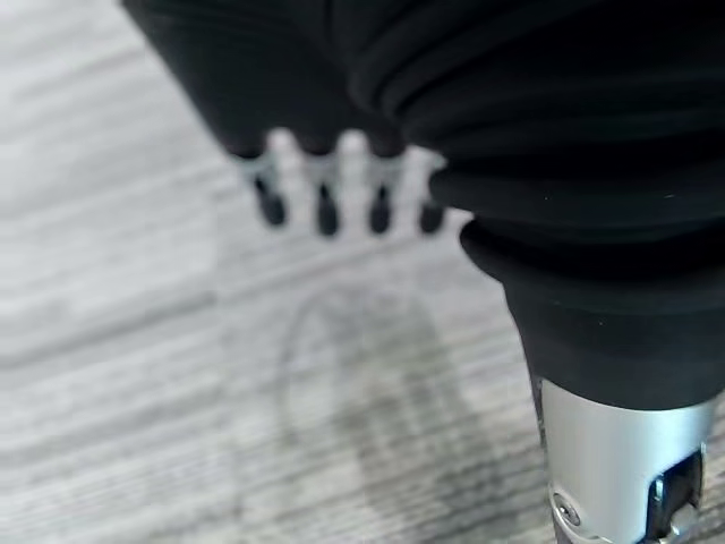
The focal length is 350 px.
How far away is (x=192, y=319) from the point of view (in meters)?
0.28

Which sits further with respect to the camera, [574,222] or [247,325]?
[247,325]

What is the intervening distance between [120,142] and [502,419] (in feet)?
1.48

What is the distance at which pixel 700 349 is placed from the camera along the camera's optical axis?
0.215 feet

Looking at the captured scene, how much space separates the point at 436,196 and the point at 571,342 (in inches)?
1.66

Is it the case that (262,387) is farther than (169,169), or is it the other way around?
(169,169)

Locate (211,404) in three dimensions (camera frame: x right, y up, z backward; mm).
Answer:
(-109, -77, -244)

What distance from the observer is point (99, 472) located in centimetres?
23.5

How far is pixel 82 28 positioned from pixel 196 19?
0.65 metres

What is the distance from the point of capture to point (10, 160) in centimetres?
38.2

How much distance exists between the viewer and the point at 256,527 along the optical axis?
0.21 m

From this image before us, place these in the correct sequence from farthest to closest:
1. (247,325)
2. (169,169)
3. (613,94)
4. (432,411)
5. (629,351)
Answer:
1. (169,169)
2. (247,325)
3. (432,411)
4. (629,351)
5. (613,94)

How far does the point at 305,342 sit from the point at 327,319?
2.4 cm

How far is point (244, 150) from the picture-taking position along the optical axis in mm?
115

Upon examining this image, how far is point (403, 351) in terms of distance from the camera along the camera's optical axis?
0.808 ft

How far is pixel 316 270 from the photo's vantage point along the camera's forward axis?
28.5cm

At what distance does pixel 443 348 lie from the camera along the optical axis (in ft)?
0.80

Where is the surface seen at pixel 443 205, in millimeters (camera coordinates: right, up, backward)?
(16, 19, -78)

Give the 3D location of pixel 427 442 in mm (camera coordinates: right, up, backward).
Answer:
(35, -93, -218)

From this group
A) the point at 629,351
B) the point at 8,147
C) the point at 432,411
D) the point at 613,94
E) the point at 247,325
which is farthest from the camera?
the point at 8,147

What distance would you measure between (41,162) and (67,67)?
0.18m

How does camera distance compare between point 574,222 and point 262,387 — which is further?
point 262,387

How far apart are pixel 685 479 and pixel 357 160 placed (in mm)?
320
